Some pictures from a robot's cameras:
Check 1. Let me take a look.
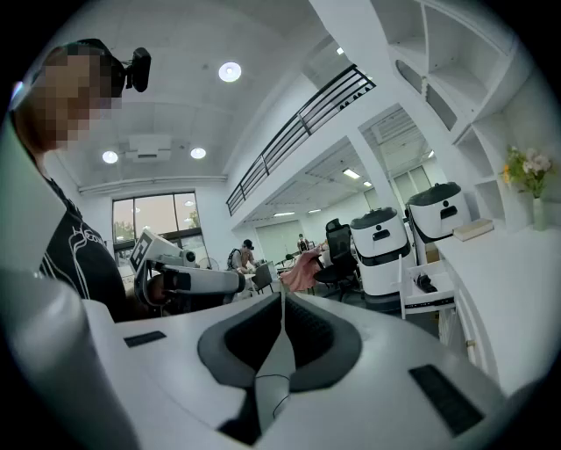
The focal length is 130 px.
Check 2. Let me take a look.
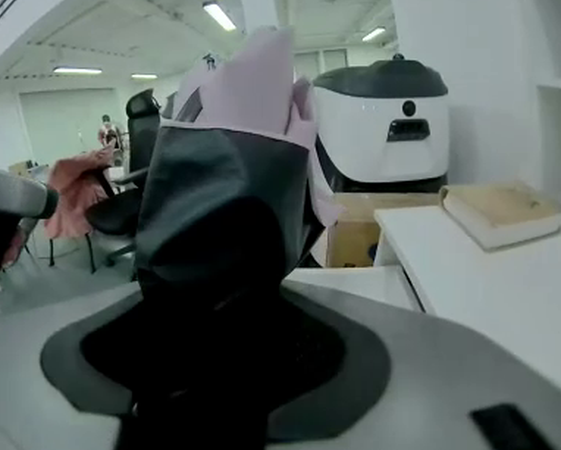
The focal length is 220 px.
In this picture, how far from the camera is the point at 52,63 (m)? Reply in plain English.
Seen from the camera, the point at 52,63 lies at a depth of 1.91 m.
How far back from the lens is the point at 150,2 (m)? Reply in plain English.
From the look of it, the point at 150,2 is 1.64 m from the camera.
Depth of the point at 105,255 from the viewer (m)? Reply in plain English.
In camera coordinates, the point at 105,255 has a depth of 1.48 m.
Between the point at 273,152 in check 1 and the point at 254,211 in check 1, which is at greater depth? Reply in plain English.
Out of the point at 273,152 in check 1 and the point at 254,211 in check 1, the one further from the camera is the point at 254,211 in check 1.
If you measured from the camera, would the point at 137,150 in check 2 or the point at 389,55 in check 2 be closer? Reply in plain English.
The nearer to the camera, of the point at 137,150 in check 2 and the point at 389,55 in check 2, is the point at 137,150 in check 2.
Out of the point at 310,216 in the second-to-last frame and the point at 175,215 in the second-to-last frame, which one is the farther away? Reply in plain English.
Seen from the camera, of the point at 310,216 in the second-to-last frame and the point at 175,215 in the second-to-last frame the further one is the point at 310,216 in the second-to-last frame.
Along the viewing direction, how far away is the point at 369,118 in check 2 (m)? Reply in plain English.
The depth of the point at 369,118 in check 2 is 0.73 m.
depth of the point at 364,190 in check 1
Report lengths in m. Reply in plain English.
The camera sees the point at 364,190 in check 1 at a depth of 5.45 m.
